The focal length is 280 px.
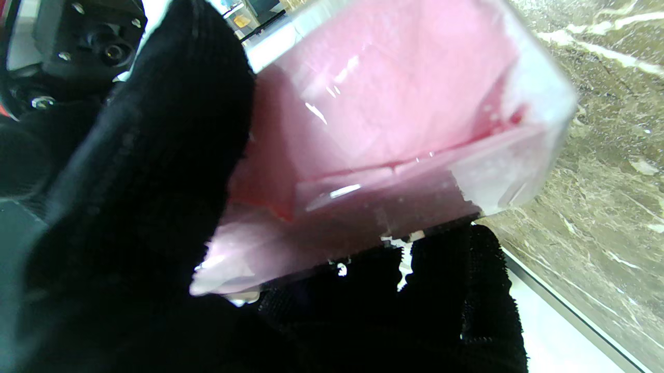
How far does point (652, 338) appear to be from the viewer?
29.5cm

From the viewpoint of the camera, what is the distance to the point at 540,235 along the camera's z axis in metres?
0.36

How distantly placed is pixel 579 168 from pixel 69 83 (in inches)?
13.95

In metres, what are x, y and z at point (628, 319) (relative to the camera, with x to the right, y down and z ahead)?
(0.330, 0.146, 0.312)

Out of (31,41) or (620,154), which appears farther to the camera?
(620,154)

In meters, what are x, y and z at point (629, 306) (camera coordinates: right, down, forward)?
(0.314, 0.124, 0.296)

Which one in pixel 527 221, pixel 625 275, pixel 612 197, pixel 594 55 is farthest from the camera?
pixel 527 221

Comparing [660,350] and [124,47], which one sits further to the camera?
[660,350]

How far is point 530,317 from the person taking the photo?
49.9 cm

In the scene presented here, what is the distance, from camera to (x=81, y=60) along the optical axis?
0.14 meters

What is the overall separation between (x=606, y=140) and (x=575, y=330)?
0.42 meters

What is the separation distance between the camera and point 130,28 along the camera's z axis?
0.15 meters

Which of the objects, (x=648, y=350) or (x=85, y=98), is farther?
(x=648, y=350)

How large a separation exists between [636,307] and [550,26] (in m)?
0.31

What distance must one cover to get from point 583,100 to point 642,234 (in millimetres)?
124

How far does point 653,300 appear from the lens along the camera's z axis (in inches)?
10.05

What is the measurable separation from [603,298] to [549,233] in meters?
0.10

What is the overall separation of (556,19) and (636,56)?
0.158ft

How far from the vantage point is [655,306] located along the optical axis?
26.0 cm

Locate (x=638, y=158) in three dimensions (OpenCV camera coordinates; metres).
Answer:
(0.198, -0.021, 0.181)

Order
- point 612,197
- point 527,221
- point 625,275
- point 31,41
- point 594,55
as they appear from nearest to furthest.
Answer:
point 31,41, point 594,55, point 612,197, point 625,275, point 527,221

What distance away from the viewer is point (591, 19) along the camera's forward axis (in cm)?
15.4

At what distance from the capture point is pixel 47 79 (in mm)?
142
